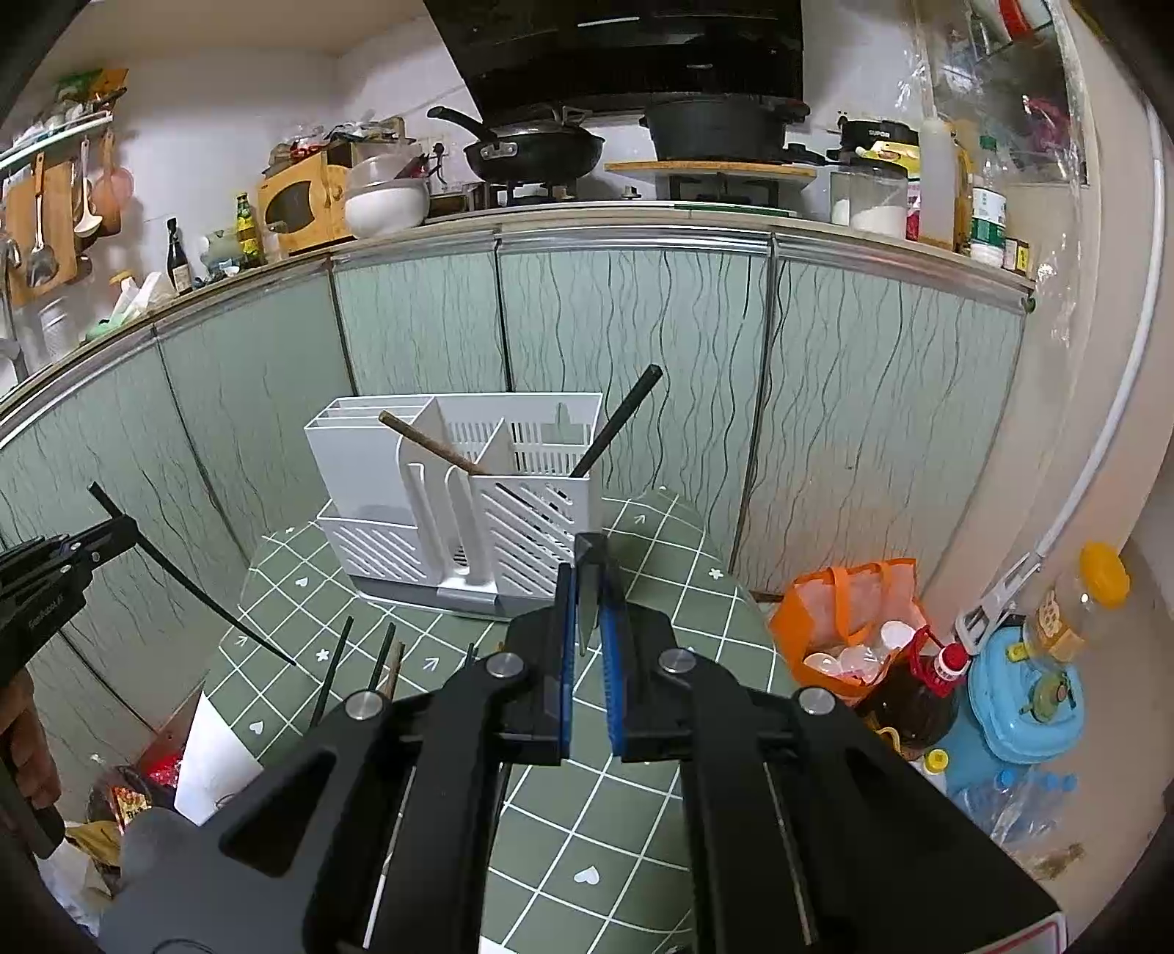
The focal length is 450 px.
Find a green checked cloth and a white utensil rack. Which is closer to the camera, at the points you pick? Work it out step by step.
Green checked cloth: at (617, 839), depth ≈ 22.0 cm
White utensil rack: at (405, 518), depth ≈ 35.2 cm
Compare the depths: 22.0 < 35.2
Closer: green checked cloth
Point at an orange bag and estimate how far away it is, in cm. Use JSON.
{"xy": [829, 610], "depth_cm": 59.6}
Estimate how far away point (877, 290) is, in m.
0.499
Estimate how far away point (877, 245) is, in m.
0.469
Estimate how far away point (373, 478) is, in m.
0.337
